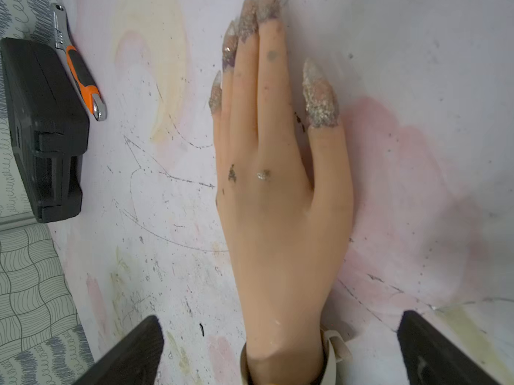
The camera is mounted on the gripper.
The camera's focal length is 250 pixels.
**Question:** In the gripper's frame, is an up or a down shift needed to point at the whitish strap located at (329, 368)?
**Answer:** Down.

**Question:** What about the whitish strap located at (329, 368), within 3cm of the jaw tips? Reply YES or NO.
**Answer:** NO.

